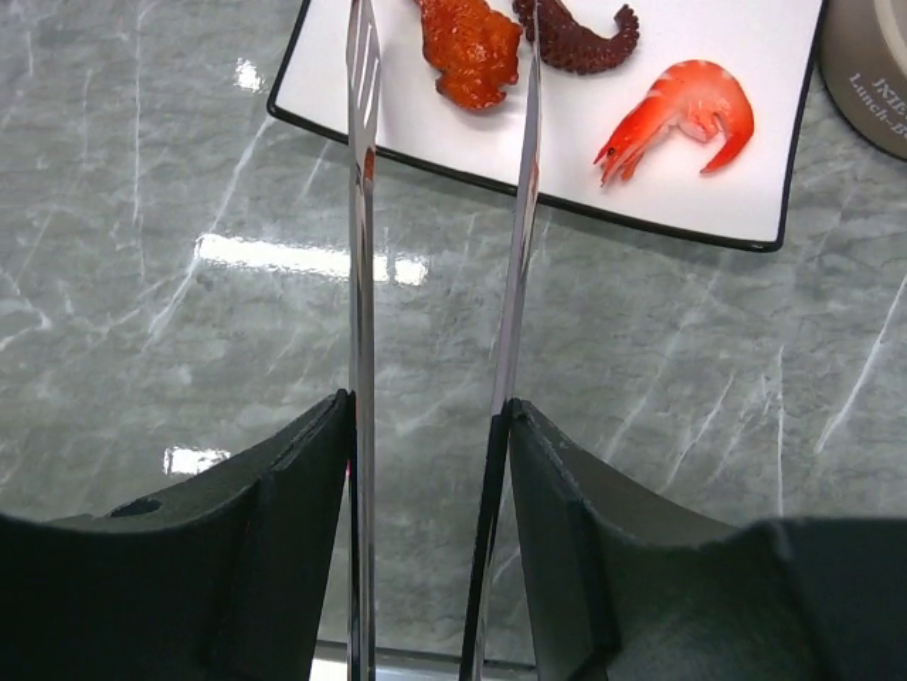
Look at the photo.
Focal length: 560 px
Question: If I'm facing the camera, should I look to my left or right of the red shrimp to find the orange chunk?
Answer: Right

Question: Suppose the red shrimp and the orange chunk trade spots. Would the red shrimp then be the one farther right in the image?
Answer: No

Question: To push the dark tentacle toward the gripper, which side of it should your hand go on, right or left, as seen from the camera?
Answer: Right

